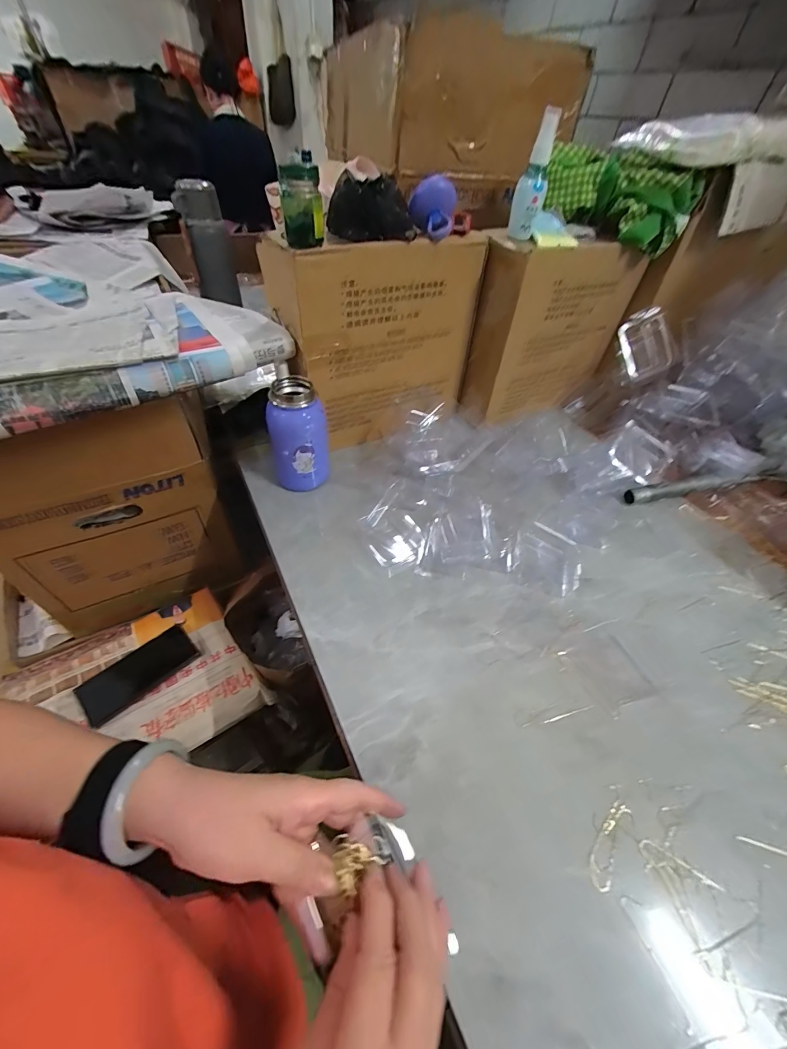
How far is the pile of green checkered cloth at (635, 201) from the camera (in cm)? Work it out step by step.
Endpoints: (547, 170), (691, 216)
Physical size ~ 21.7 cm
Apparent size = sqrt((691 - 547)**2 + (216 - 170)**2) = 151 px
Focal length ~ 380 px
Distance = focal length * physical size / apparent size = 380 * 21.7 / 151 = 54.6 cm
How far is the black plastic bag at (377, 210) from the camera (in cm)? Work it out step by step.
Endpoints: (326, 224), (414, 224)
Physical size ~ 10.2 cm
Apparent size = 414 - 326 = 88 px
Distance = focal length * physical size / apparent size = 380 * 10.2 / 88 = 44.0 cm
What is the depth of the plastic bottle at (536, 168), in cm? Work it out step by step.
Endpoints: (552, 106), (518, 241)
Physical size ~ 17.5 cm
Apparent size = sqrt((552 - 518)**2 + (241 - 106)**2) = 139 px
Distance = focal length * physical size / apparent size = 380 * 17.5 / 139 = 47.8 cm
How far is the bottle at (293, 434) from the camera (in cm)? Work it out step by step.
Endpoints: (286, 376), (309, 491)
Physical size ~ 15.6 cm
Apparent size = sqrt((309 - 286)**2 + (491 - 376)**2) = 117 px
Distance = focal length * physical size / apparent size = 380 * 15.6 / 117 = 50.7 cm
